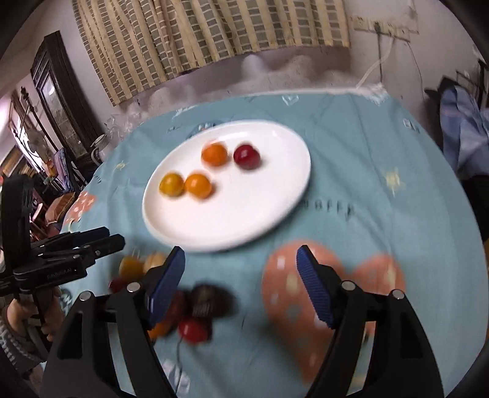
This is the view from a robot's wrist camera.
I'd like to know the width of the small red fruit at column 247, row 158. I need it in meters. 0.040 meters
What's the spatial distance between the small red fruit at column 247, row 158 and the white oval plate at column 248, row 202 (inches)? 2.5 inches
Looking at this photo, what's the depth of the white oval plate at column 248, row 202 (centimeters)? 24.4 centimeters
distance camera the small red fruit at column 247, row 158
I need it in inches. 10.2 inches
